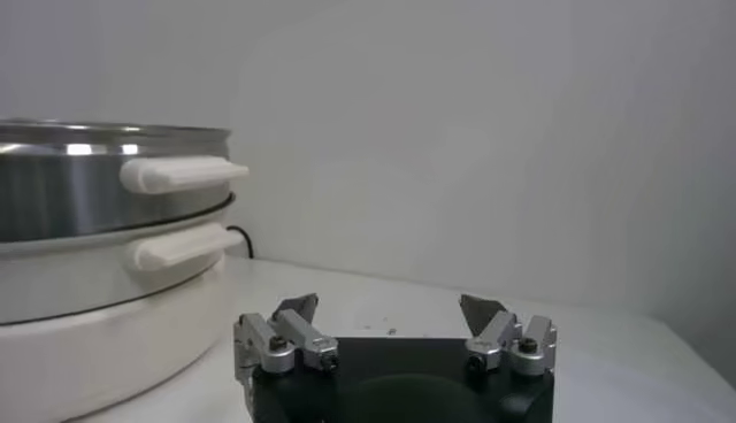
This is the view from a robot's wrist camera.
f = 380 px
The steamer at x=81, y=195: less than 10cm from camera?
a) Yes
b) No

b

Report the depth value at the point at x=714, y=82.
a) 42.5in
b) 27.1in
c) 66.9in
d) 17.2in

d

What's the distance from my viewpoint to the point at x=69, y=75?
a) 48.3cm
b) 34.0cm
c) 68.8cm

c

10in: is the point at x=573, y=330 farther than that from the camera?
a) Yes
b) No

a

